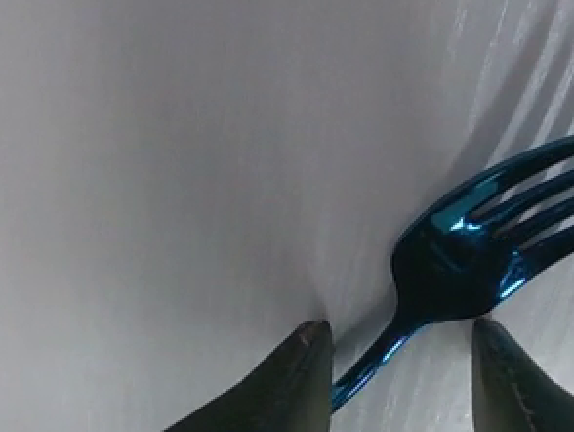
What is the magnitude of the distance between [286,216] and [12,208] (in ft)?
0.158

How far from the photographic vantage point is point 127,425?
16.8 cm

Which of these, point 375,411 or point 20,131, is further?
point 375,411

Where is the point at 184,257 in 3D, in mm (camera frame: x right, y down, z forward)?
(-18, 7, 141)

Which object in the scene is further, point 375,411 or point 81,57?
point 375,411

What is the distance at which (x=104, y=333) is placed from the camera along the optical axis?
154 mm

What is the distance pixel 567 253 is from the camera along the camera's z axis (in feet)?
0.414

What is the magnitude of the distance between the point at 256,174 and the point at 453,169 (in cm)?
3.3

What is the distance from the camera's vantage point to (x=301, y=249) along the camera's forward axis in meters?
0.136

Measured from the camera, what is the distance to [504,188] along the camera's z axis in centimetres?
12.2

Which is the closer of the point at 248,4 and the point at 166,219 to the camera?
the point at 248,4

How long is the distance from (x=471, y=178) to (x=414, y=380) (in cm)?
4.7

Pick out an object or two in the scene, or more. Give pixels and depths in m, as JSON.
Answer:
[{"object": "fork", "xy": [510, 233], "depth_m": 0.126}]

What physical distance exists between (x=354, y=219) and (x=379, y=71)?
2.7 cm

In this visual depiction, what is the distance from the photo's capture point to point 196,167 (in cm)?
13.0

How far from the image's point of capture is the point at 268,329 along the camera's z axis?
148mm

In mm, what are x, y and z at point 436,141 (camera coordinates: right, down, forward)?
(24, -12, 121)

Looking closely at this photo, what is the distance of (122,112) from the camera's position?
0.127 meters
